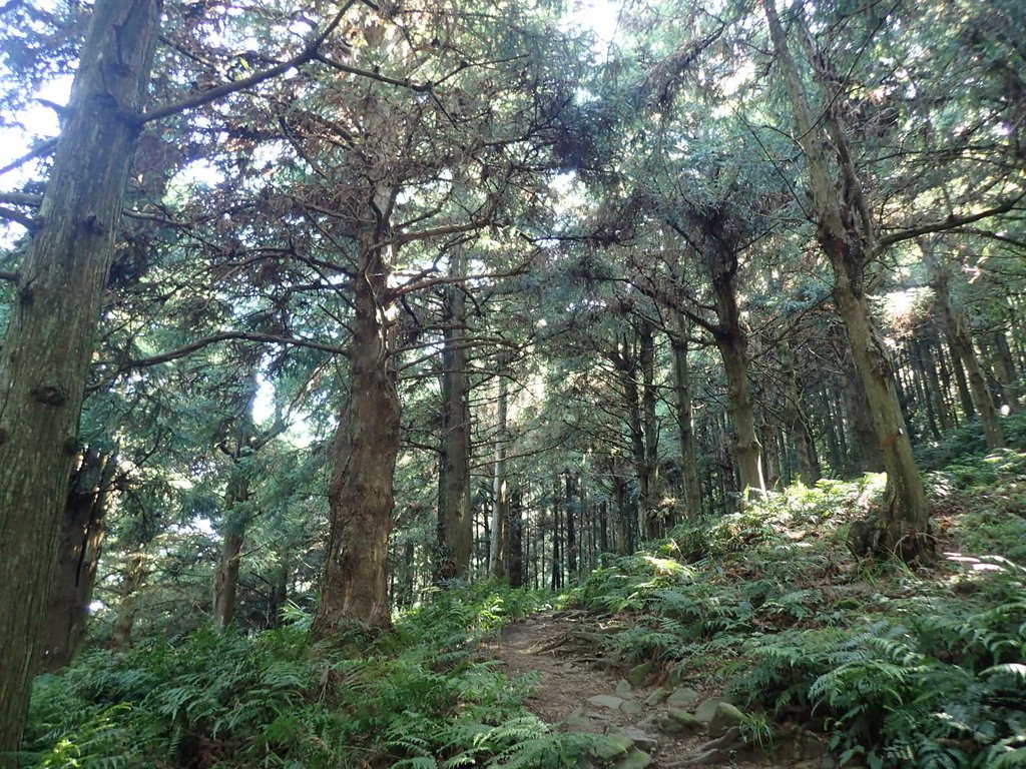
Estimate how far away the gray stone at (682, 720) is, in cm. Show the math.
Edges: (668, 711), (701, 725)
Real span ≈ 27.7 cm
Apparent span = √((701 − 668)² + (725 − 711)²) = 36 px
Focal length ≈ 560 px
Distance from the camera = focal length × real span ÷ apparent span = 560 × 27.7 ÷ 36 = 430.9 cm
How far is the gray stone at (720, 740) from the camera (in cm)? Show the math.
Edges: (701, 752), (739, 729)
Real span ≈ 30.5 cm
Apparent span = √((739 − 701)² + (752 − 729)²) = 44 px
Distance from the camera = focal length × real span ÷ apparent span = 560 × 30.5 ÷ 44 = 388.2 cm
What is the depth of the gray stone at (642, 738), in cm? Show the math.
Edges: (622, 728), (657, 746)
Real span ≈ 28.7 cm
Apparent span = √((657 − 622)² + (746 − 728)²) = 39 px
Distance from the camera = focal length × real span ÷ apparent span = 560 × 28.7 ÷ 39 = 412.1 cm
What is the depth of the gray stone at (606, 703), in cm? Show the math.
Edges: (589, 698), (622, 704)
Real span ≈ 30.2 cm
Apparent span = √((622 − 589)² + (704 − 698)²) = 34 px
Distance from the camera = focal length × real span ÷ apparent span = 560 × 30.2 ÷ 34 = 497.4 cm
